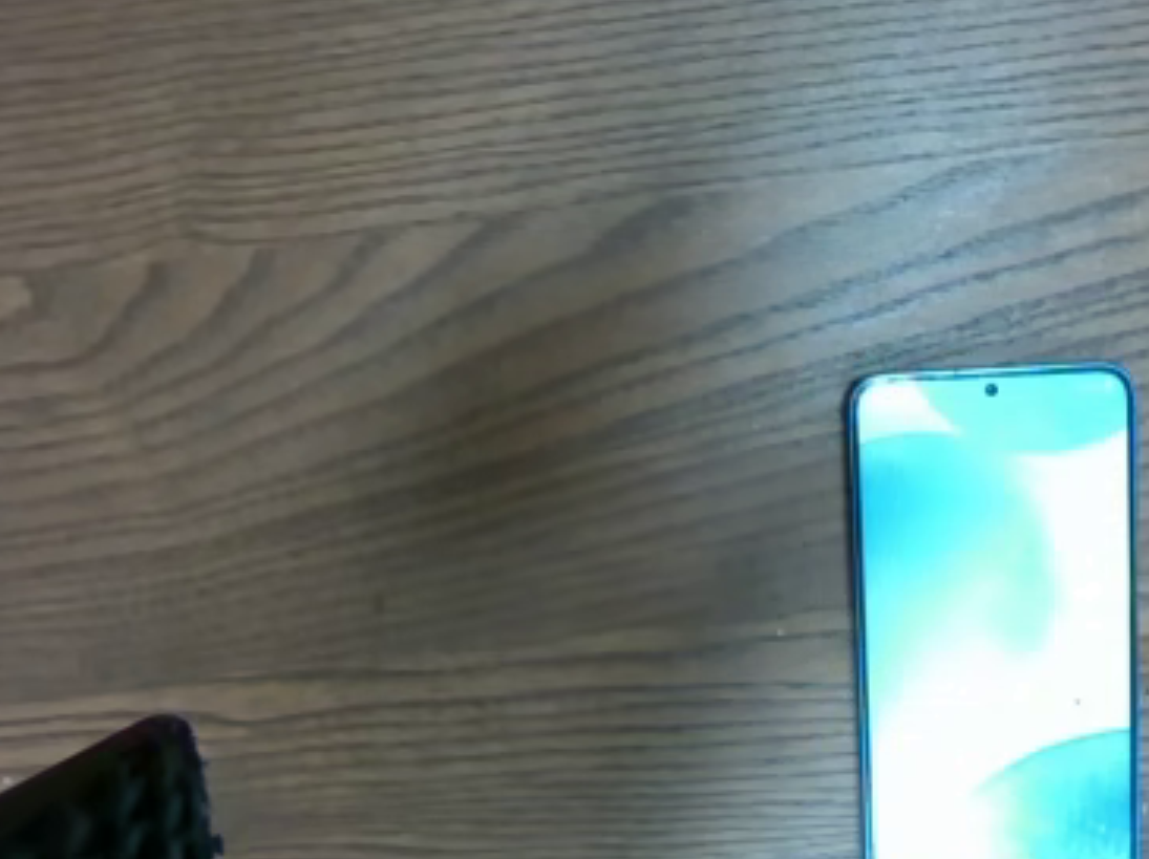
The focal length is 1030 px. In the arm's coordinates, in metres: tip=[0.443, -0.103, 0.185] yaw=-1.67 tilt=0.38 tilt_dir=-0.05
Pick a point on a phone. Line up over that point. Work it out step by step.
Phone: at (993, 448)
Spot straight below the gripper: (714, 481)
Gap right in the image: about 0.074 m
Gap up in the image: about 0.010 m
Image right, in the arm's axes = (cos(yaw), sin(yaw)) = (cos(-1.67), sin(-1.67)) = (-0.099, -0.995)
Image up, in the arm's axes = (-sin(yaw), cos(yaw)) = (0.995, -0.099)
Move = gap right * image right + gap up * image up = 0.074 * (-0.099, -0.995) + 0.010 * (0.995, -0.099) = (0.003, -0.075) m
Target = tip + move = (0.443, -0.103) + (0.003, -0.075) = (0.446, -0.178) m
Length of the move = sqrt(0.003^2 + (-0.075)^2) = 0.075 m
Lined up before the move (within 0.02 m)? 0.075 >= 0.02, so no
